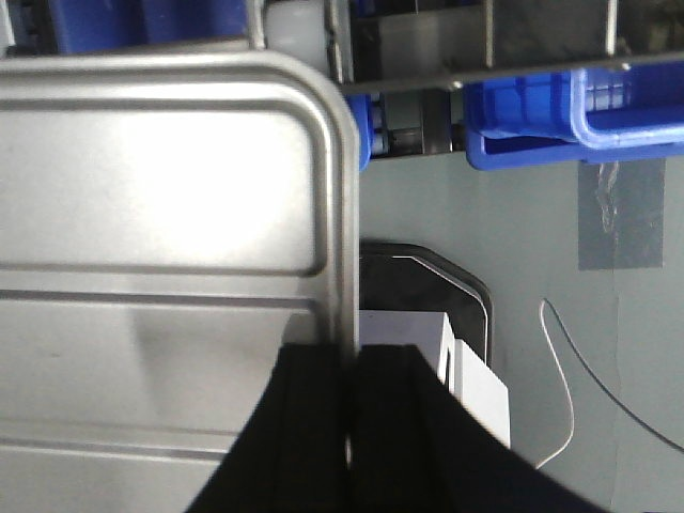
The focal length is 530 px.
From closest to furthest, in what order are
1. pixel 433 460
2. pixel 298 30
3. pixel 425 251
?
pixel 433 460, pixel 298 30, pixel 425 251

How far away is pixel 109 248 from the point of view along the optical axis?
0.113 m

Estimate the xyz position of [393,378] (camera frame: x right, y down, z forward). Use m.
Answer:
(0.010, 0.027, 0.101)

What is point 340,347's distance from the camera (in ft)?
0.383

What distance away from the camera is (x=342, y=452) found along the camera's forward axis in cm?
8.1

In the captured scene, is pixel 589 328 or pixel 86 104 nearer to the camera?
pixel 86 104

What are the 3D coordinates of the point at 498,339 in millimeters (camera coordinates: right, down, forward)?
(309, 196, 1045)

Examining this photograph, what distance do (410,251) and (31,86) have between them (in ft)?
2.696

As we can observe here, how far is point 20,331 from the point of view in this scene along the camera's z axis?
0.128 meters

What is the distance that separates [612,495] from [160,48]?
129.4cm

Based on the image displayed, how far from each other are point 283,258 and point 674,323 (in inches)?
41.25

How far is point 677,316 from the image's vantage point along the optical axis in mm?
922

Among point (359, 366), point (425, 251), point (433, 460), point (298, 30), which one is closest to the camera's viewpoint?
point (433, 460)

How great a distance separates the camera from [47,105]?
115 millimetres

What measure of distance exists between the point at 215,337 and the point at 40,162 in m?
0.052

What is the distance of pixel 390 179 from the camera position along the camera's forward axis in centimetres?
98.0

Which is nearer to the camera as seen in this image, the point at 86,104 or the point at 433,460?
the point at 433,460

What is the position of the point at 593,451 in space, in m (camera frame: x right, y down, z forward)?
(0.485, 0.408, 1.028)

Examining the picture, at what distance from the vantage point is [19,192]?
4.49 inches

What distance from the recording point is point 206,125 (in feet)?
0.352

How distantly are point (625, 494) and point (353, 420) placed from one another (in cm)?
123.5

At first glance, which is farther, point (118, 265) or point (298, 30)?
point (298, 30)

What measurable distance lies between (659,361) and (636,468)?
9.05 inches
